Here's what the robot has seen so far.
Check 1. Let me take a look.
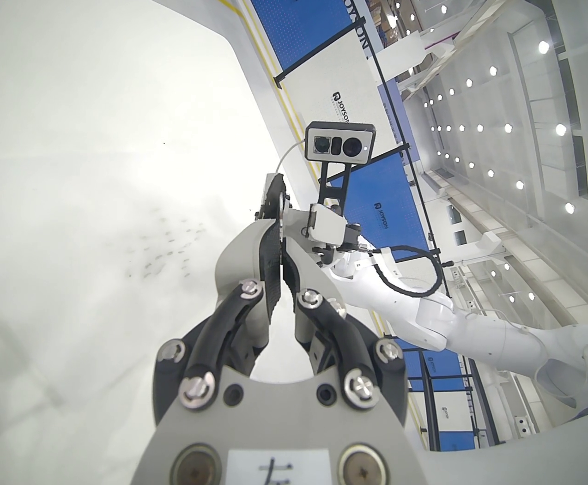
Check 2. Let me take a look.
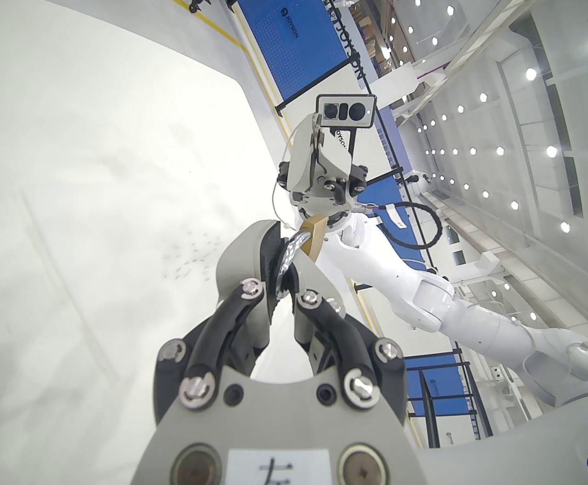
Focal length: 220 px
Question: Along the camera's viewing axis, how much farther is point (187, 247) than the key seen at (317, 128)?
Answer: That's about 0.5 feet.

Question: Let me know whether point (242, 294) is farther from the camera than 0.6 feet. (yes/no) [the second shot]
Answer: no

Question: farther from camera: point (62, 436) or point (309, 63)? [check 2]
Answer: It would be point (309, 63).

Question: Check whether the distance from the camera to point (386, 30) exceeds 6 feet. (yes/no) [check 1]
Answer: yes

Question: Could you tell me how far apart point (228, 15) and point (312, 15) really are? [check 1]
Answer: Approximately 2.9 feet.

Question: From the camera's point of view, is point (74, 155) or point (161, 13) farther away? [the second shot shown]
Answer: Point (161, 13) is more distant.

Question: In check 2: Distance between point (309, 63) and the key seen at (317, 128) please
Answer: 10.3 feet or so.

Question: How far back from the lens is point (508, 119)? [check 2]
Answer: Roughly 12.9 feet from the viewpoint.

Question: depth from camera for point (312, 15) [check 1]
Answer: I'd estimate 7.3 feet.

